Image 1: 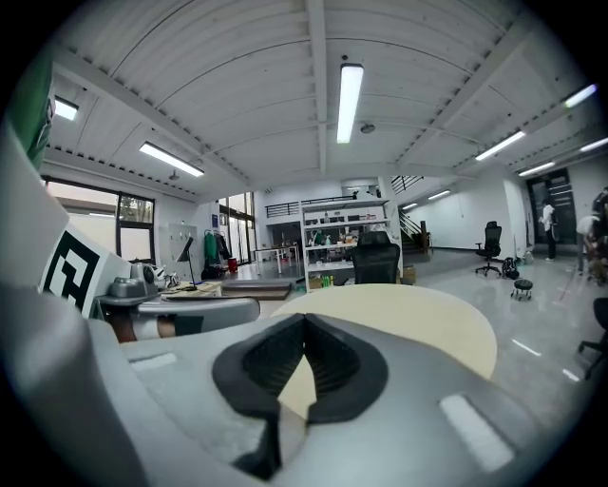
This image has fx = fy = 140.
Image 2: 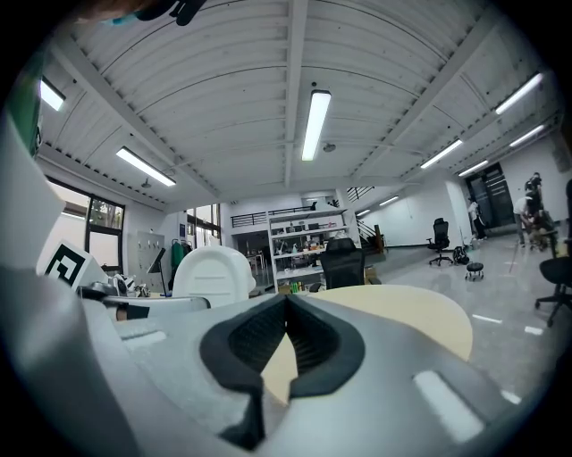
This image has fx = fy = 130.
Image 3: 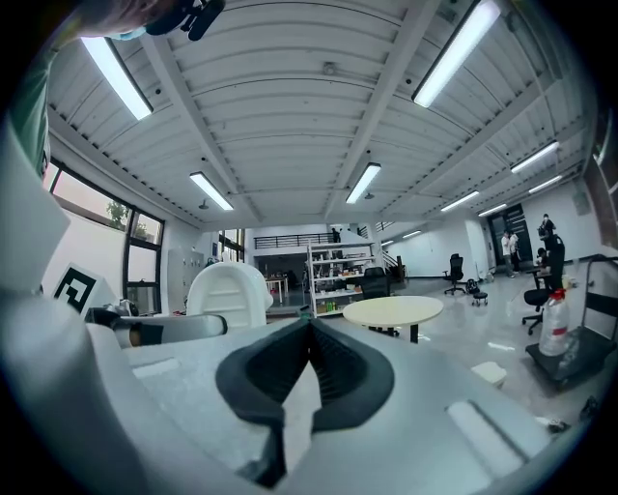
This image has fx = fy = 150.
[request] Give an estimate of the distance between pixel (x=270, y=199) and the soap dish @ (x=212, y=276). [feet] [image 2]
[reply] approx. 16 ft
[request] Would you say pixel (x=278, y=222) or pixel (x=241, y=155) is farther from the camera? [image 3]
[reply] pixel (x=278, y=222)
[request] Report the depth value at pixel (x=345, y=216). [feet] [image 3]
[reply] approx. 14 ft
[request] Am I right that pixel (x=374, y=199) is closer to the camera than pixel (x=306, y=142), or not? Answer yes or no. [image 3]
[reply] no
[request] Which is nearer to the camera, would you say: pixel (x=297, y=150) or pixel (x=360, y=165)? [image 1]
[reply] pixel (x=297, y=150)
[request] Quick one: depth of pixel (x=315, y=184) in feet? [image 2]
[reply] approx. 11 ft
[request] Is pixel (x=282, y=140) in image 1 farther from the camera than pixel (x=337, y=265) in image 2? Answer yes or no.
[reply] yes
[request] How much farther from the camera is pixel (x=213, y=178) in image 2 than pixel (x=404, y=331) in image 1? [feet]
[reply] 7 ft
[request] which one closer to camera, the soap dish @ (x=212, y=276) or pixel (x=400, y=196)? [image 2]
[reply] the soap dish @ (x=212, y=276)
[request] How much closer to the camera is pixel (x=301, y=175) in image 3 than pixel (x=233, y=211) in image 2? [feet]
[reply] 8 ft
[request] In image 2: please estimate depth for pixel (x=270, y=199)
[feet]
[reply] approx. 16 ft
